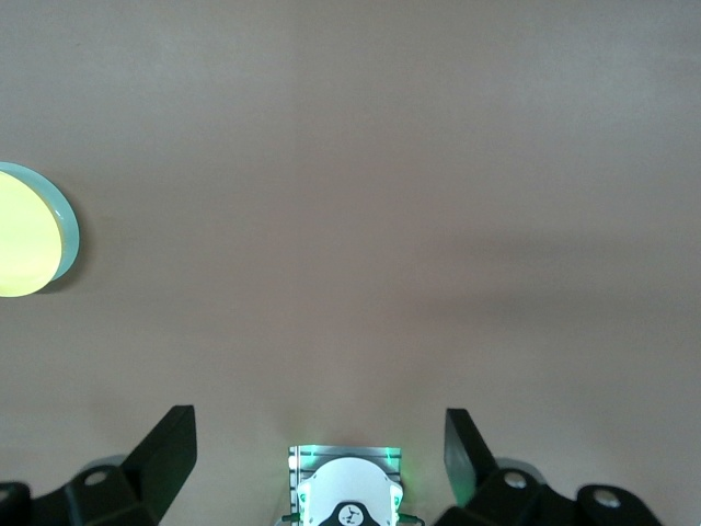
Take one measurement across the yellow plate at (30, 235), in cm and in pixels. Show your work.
Physical size ≈ 14.7 cm
Edges: (31, 189), (31, 293)
Size in pixels = 293 - 189 = 104 px
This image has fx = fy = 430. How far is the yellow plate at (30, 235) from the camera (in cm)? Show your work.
Depth = focal length · physical size / size in pixels = 430 · 14.7 / 104 = 60.8 cm
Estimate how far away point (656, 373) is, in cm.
68.1
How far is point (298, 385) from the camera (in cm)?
69.1
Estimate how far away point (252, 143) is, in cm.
57.9
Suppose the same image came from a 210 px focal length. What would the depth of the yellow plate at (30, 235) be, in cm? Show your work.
Depth = focal length · physical size / size in pixels = 210 · 14.7 / 104 = 29.7 cm
